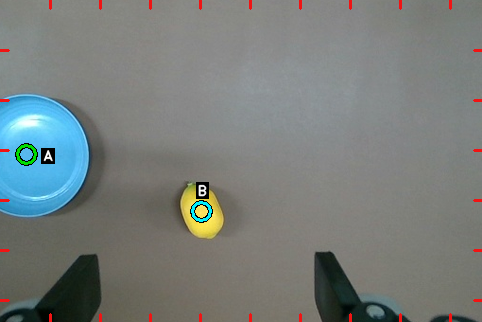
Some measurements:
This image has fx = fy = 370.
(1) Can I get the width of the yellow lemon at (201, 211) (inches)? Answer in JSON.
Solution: {"estimate_in": 2.4}
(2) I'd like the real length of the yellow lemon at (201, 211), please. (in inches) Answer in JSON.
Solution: {"estimate_in": 3.9}
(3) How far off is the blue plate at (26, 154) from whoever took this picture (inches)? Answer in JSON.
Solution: {"estimate_in": 23.6}
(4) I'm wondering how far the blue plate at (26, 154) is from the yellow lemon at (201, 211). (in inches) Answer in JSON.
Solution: {"estimate_in": 12.1}
